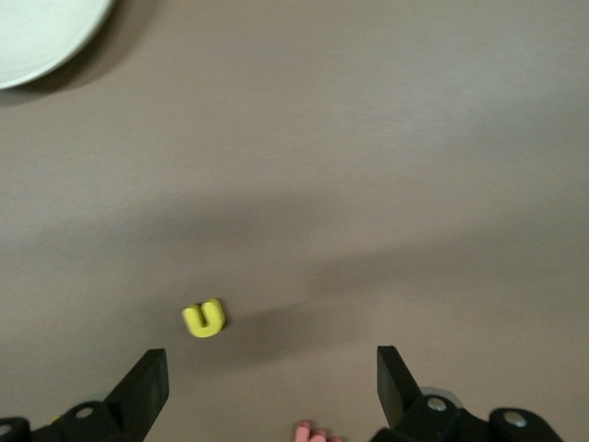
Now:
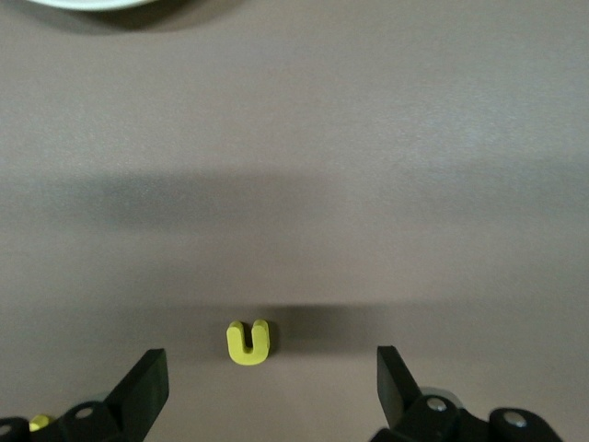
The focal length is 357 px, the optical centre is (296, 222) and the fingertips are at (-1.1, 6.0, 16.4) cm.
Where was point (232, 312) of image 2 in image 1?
[189, 298]
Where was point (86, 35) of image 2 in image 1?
[9, 106]
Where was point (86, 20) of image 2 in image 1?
[5, 95]
